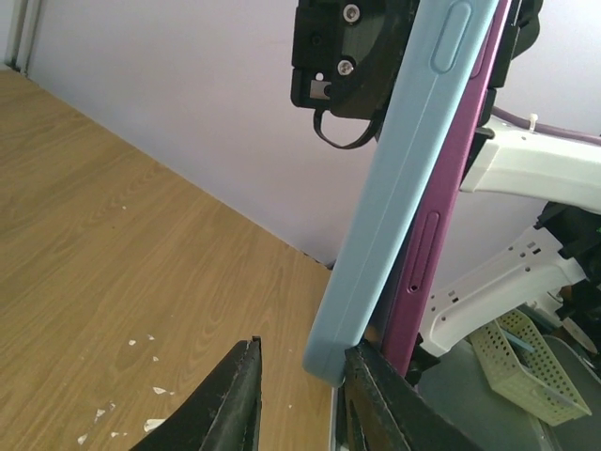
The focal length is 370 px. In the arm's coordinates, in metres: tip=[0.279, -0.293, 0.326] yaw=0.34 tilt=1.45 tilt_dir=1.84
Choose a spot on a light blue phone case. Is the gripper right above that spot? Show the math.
Light blue phone case: pixel (449, 28)
Going straight down, the gripper lands at: (302, 361)
Gap right in the picture: about -0.018 m (measured parallel to the ground, though from here the point appears right of the landing spot)
Gap up in the picture: about 0.013 m
Picture right, in the arm's axes = (cos(yaw), sin(yaw)) = (cos(0.34), sin(0.34)) = (0.943, 0.333)
Picture up, in the arm's axes = (-sin(yaw), cos(yaw)) = (-0.333, 0.943)
Move = gap right * picture right + gap up * picture up = -0.018 * (0.943, 0.333) + 0.013 * (-0.333, 0.943) = (-0.021, 0.006) m
New position = tip + move = (0.279, -0.293) + (-0.021, 0.006) = (0.258, -0.287) m
Distance to move = sqrt((-0.021)^2 + 0.006^2) = 0.022 m
Lined up (within 0.02 m)? 0.022 >= 0.02, so no
